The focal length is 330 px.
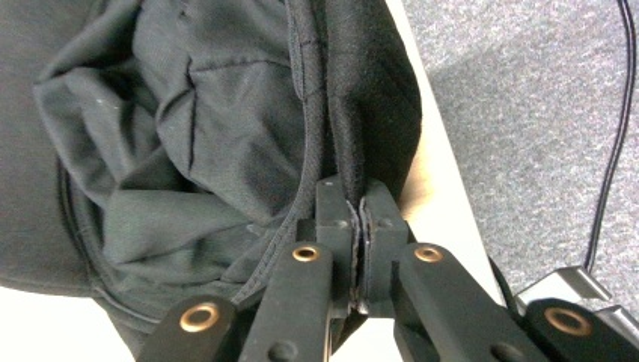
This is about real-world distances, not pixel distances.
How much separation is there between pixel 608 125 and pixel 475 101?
0.748 feet

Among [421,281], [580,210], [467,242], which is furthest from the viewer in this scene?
[580,210]

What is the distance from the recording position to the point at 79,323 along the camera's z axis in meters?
0.25

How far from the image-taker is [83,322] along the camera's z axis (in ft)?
0.82

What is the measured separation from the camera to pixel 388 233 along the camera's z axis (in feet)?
0.26

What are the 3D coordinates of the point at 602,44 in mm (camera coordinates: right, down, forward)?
(520, -250, 598)

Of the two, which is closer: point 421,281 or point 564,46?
point 421,281

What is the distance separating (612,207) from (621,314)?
2.030 feet

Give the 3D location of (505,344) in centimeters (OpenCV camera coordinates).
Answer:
(2.8, 2.5, 4.9)

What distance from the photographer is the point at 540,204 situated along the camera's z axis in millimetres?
633

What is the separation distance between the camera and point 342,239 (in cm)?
8.0

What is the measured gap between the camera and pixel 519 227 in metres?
0.65

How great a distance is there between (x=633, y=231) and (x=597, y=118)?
0.688 feet

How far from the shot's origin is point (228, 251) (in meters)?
0.17

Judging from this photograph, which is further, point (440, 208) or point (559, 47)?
point (559, 47)

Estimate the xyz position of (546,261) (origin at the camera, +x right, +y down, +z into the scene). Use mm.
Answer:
(438, 156, 627)

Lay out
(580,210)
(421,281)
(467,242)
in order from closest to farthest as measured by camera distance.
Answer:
1. (421,281)
2. (467,242)
3. (580,210)

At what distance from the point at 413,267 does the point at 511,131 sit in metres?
0.70

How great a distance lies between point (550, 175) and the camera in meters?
0.63

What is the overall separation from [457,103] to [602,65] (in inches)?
9.83

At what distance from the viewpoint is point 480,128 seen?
0.68 meters

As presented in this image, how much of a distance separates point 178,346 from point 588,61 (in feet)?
2.63

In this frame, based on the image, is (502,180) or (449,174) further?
(502,180)
